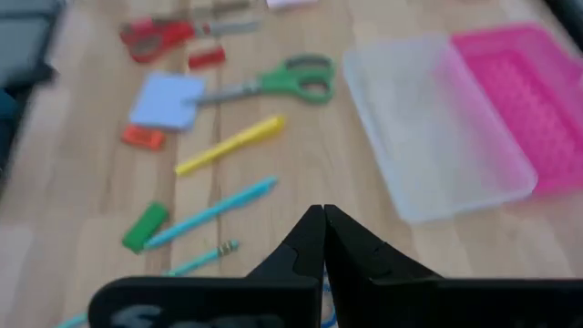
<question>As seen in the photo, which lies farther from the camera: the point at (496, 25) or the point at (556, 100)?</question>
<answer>point at (496, 25)</answer>
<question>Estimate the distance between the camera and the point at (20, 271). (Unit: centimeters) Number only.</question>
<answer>27.1</answer>
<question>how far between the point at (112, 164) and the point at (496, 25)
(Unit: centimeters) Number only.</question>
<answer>53.7</answer>
